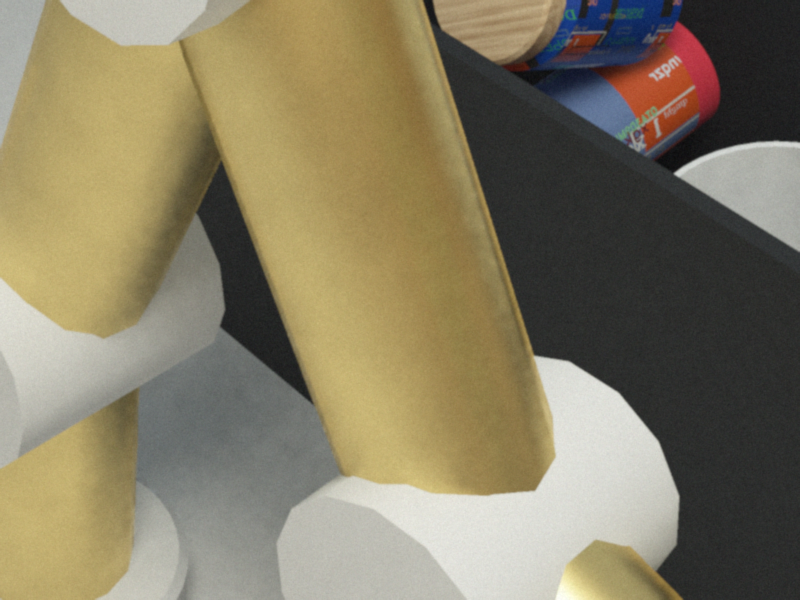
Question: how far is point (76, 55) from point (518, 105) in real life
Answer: 0.209 meters

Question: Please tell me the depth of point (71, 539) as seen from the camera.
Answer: 0.574 meters

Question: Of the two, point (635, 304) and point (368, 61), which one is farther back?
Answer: point (635, 304)

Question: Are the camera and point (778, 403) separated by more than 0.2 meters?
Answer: yep

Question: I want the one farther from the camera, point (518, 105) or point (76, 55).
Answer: point (518, 105)

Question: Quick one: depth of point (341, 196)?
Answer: 0.386 meters

